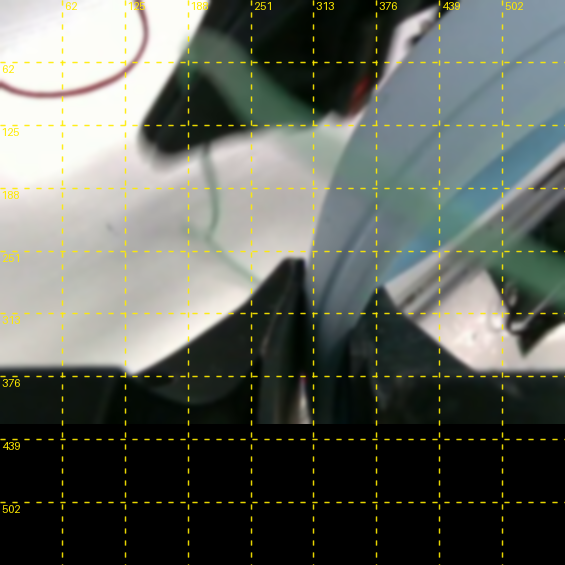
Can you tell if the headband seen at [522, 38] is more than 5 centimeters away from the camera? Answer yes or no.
Yes
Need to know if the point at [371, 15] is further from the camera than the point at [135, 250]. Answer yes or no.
No
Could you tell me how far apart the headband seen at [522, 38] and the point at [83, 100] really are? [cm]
41.6 centimeters
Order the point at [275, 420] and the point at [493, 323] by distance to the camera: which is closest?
The point at [275, 420]
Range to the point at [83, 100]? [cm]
45.0 centimeters
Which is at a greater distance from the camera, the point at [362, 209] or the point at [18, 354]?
The point at [18, 354]
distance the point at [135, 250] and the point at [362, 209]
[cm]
38.1 centimeters
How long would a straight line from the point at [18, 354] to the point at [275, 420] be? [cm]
38.4 centimeters
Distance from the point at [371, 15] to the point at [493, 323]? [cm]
45.0 centimeters
